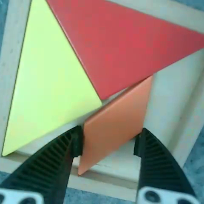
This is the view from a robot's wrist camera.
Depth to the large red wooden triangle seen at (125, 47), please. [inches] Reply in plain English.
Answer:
The estimated depth of the large red wooden triangle seen at (125, 47) from the camera is 4.2 in.
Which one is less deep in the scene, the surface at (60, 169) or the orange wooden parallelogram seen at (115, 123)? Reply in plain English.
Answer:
Looking at the surface at (60, 169) and the orange wooden parallelogram seen at (115, 123), the camera sits closer to the surface at (60, 169).
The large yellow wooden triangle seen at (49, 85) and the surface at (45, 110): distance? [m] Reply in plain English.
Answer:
The large yellow wooden triangle seen at (49, 85) and the surface at (45, 110) are 0.016 m apart.
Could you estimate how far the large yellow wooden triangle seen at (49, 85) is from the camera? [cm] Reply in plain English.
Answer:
The large yellow wooden triangle seen at (49, 85) appears at a camera distance of 11.1 cm.
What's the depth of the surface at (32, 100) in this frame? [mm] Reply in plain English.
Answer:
Along the camera's viewing axis, the surface at (32, 100) is 113 mm out.
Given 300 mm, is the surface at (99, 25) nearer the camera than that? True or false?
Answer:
True.
